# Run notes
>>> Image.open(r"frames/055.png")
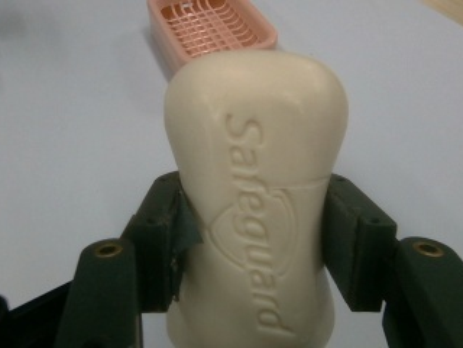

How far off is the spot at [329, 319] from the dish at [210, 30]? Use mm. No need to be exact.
277 mm

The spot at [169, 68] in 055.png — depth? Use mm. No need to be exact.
280 mm

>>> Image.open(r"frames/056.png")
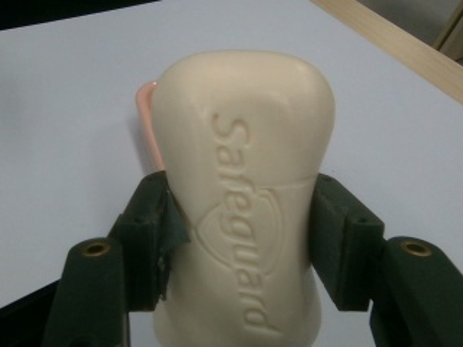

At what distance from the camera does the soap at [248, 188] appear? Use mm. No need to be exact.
81 mm

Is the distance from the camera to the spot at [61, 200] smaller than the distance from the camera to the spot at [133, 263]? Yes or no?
no

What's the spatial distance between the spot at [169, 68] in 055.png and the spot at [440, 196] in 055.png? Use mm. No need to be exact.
233 mm

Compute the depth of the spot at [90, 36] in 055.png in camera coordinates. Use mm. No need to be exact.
303 mm

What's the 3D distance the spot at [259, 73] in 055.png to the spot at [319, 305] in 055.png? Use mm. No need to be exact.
65 mm

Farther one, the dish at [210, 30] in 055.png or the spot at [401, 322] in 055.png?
the dish at [210, 30] in 055.png

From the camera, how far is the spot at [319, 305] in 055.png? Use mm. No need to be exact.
89 mm

